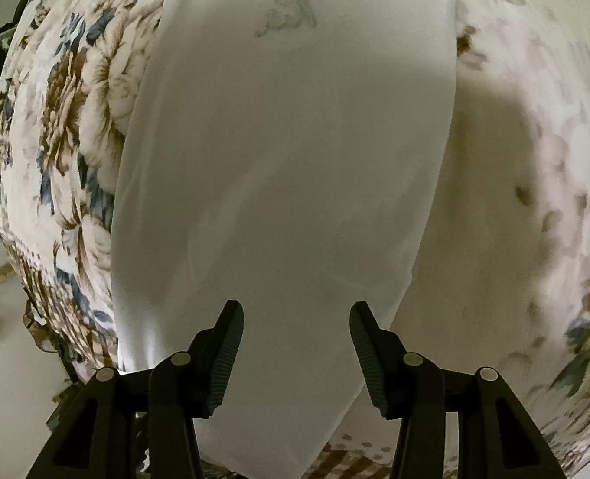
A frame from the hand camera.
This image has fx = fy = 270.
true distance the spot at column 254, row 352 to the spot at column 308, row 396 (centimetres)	5
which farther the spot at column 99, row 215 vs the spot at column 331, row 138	spot at column 99, row 215
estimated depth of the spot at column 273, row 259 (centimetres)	15
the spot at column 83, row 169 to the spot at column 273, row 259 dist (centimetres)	23
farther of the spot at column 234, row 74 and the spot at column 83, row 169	spot at column 83, row 169
